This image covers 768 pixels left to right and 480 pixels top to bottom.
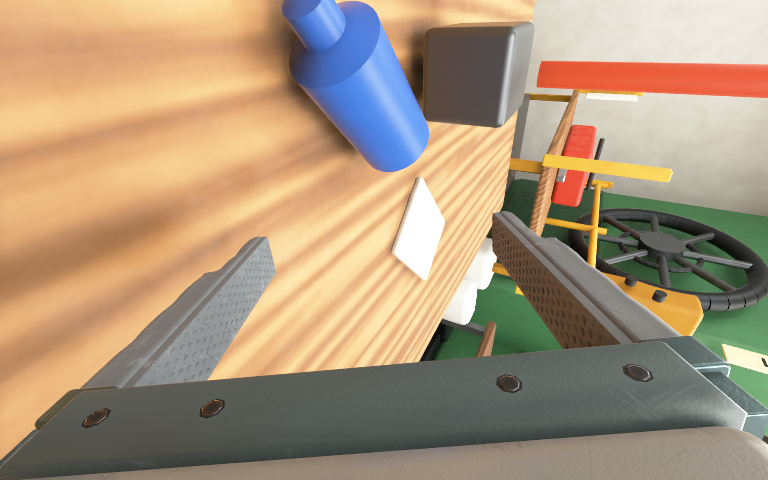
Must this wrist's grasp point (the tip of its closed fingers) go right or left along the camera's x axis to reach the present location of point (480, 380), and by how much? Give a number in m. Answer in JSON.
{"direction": "right", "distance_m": 0.021}

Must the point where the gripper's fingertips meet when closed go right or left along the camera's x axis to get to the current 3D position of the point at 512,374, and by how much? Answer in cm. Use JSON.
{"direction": "right", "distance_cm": 2.7}

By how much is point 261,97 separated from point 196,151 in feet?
0.201

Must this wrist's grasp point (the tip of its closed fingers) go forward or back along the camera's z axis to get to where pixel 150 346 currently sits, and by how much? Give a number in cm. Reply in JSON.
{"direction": "back", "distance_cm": 9.6}

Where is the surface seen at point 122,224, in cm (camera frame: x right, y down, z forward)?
(-13.3, -0.8, 18.2)

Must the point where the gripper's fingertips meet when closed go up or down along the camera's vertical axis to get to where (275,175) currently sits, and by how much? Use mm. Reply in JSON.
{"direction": "up", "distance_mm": 51}

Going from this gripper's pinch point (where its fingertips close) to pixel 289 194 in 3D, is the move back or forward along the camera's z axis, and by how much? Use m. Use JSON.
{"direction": "forward", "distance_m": 0.079}

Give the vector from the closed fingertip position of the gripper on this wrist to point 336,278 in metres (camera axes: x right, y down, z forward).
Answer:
(-0.049, 0.039, 0.175)

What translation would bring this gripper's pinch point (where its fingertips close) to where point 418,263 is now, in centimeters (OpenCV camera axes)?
(5.8, 3.6, 37.3)

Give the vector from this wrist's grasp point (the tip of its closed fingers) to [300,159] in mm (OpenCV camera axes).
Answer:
(-66, -67, 81)

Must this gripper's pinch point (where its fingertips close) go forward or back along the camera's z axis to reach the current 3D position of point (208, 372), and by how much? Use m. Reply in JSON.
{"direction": "back", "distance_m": 0.077}

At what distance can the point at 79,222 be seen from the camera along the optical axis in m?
0.165

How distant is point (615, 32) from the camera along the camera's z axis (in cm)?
445.8

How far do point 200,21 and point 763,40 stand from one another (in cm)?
602.2

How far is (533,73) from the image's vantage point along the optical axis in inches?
200.42

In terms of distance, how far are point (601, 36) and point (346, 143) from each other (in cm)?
563.0

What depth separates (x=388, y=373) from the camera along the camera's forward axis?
7.5 cm

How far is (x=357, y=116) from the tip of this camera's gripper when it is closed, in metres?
0.109

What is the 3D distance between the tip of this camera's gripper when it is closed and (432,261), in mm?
495

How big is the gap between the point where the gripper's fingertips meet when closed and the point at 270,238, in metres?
0.113
